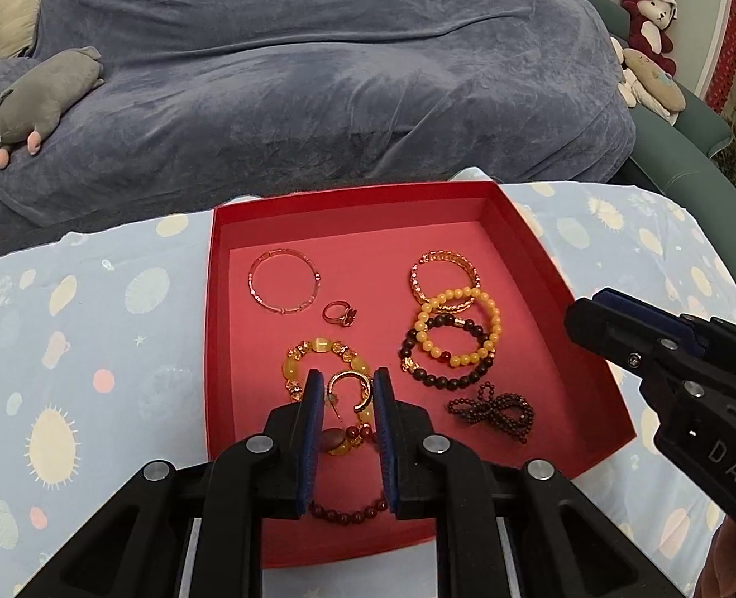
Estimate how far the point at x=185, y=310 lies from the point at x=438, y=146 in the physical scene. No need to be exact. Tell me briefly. Best guess: 71 cm.
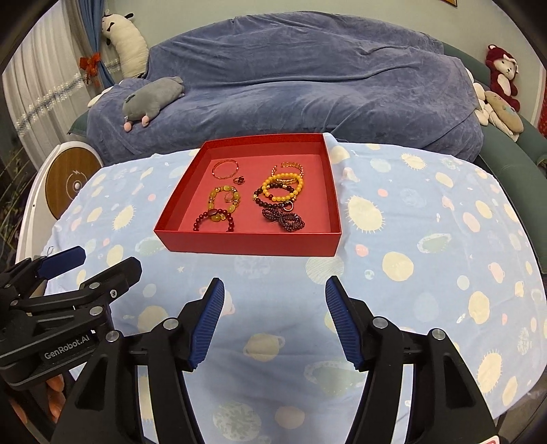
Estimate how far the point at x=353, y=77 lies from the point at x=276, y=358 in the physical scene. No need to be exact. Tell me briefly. Best guess: 128 cm.
